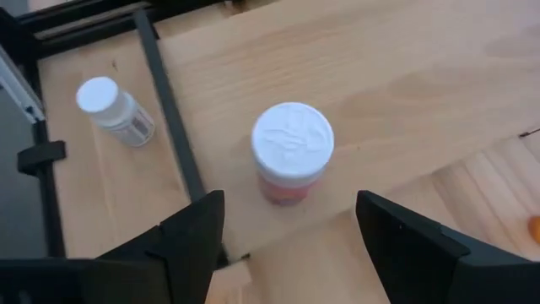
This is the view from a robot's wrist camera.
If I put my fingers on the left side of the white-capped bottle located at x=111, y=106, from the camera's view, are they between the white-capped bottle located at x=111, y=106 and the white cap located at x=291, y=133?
no

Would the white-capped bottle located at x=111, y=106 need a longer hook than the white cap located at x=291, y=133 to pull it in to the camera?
yes

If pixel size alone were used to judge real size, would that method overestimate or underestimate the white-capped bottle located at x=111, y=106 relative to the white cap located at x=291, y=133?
underestimate

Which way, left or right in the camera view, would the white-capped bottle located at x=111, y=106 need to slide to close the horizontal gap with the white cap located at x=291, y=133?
right

